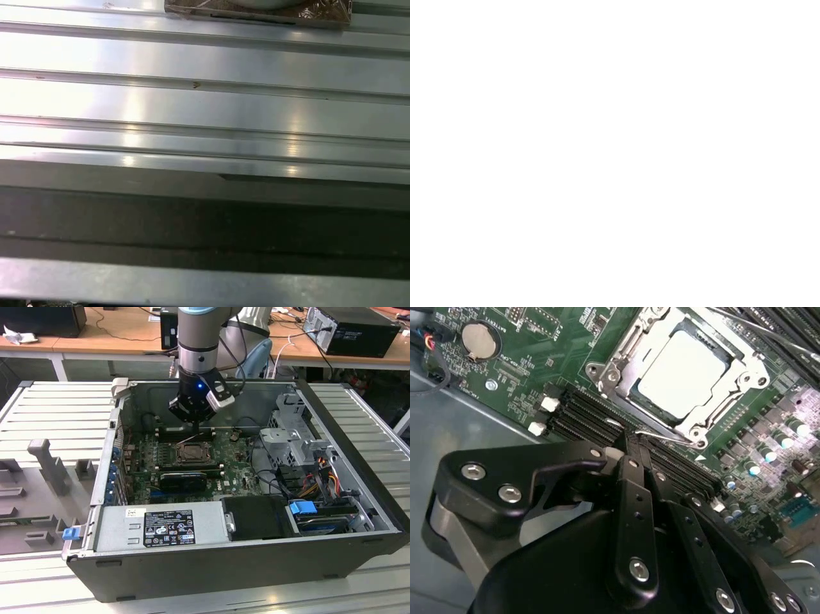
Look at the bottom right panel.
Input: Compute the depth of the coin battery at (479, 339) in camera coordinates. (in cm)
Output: 15
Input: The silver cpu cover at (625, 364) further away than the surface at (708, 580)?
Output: Yes.
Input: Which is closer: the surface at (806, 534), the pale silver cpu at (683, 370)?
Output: pale silver cpu at (683, 370)
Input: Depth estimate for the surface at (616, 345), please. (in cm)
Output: 15
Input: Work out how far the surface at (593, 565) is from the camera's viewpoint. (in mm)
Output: 66
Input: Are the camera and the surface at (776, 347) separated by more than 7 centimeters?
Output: Yes.
